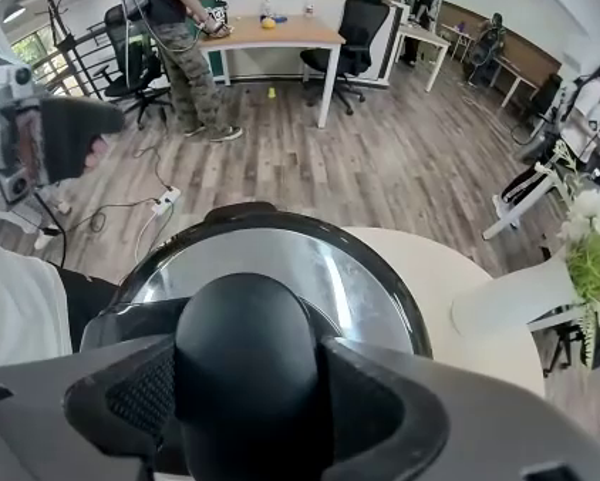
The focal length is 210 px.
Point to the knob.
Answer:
(249, 382)

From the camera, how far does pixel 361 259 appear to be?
0.133 metres

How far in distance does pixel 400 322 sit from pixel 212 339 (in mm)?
108

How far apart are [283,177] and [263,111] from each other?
91.5cm

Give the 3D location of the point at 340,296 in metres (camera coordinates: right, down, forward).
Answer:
(0.024, 0.032, 0.124)

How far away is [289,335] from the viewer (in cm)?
8.1

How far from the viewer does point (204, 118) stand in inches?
55.63

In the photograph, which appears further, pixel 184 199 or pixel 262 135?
pixel 262 135

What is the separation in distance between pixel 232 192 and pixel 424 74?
4.069 metres

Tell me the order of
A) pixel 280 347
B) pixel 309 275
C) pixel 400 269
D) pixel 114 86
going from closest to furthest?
pixel 280 347
pixel 309 275
pixel 400 269
pixel 114 86

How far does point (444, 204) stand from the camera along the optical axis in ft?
5.154

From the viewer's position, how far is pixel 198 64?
42.16 inches

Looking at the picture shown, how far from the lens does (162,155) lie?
146.8 centimetres

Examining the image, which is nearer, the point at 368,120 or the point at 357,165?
the point at 357,165

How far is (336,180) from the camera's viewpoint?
153.5 cm

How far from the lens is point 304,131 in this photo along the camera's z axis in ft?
5.824

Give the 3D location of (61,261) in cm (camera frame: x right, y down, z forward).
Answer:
(-163.4, 16.8, 92.4)

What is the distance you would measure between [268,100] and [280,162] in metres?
0.995
